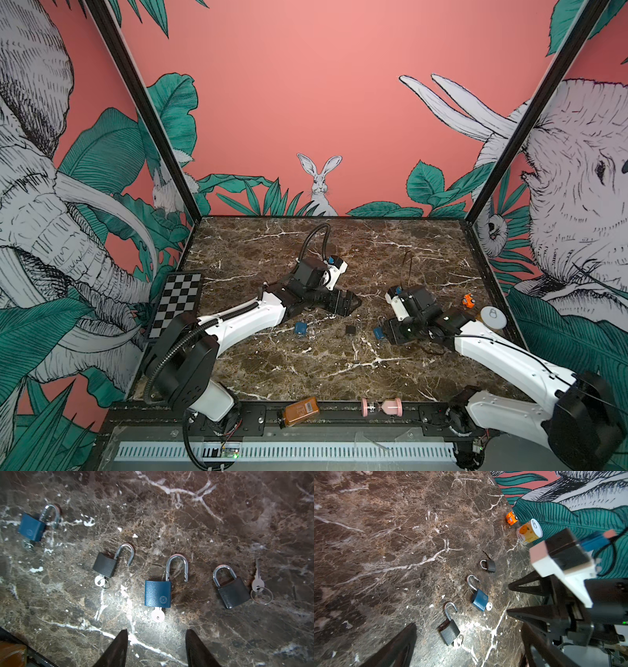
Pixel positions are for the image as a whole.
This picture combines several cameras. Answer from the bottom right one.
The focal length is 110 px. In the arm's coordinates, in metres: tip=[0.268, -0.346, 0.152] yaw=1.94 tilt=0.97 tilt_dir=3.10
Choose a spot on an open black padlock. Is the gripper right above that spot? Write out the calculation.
Open black padlock: at (449, 630)
Where the gripper would land: (428, 621)
Error right in the picture ≈ 0.037 m
Error up in the picture ≈ -0.014 m
Picture right, in the arm's axes = (cos(yaw), sin(yaw)) = (cos(1.94), sin(1.94)) = (-0.361, 0.933)
Picture up, in the arm's axes = (-sin(yaw), cos(yaw)) = (-0.933, -0.361)
Move = error right × picture right + error up × picture up = 0.037 × (-0.361, 0.933) + (-0.014) × (-0.933, -0.361) = (0.000, 0.040) m
Target = tip + move = (0.268, -0.346) + (0.000, 0.040) = (0.268, -0.306) m
Distance to move = √(0.000² + 0.040²) = 0.040 m
Lined up (within 0.02 m)? 0.040 ≥ 0.02, so no
